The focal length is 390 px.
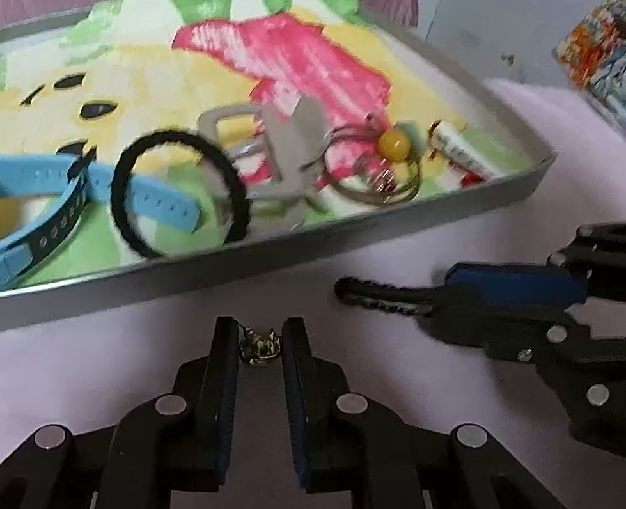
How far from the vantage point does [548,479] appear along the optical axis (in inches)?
4.86

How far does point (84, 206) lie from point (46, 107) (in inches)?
4.01

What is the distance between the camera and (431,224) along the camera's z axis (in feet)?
0.607

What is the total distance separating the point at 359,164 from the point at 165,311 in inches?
4.89

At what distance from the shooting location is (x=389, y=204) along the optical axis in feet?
0.621

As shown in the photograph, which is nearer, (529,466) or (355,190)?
(529,466)

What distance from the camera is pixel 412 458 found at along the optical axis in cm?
6.6

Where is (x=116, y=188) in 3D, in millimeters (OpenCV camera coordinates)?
(-73, -24, 133)

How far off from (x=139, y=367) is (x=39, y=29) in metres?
0.276

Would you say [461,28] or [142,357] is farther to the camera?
[461,28]

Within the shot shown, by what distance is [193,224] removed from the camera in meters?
0.149

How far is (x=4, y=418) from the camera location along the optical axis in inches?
3.66

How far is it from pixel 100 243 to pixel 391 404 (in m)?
0.127

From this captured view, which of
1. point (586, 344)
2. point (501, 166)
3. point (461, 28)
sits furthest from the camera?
point (461, 28)

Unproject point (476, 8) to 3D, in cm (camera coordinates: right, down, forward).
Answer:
(58.4, -80.7, 106.1)

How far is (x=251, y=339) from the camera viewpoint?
5.02 inches

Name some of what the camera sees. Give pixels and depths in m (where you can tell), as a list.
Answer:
- grey tray (201, 274): 0.128 m
- black hair band (179, 194)
- small gold ring (260, 349)
- yellow bead (393, 146): 0.204 m

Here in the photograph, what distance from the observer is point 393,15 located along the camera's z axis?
3.457ft
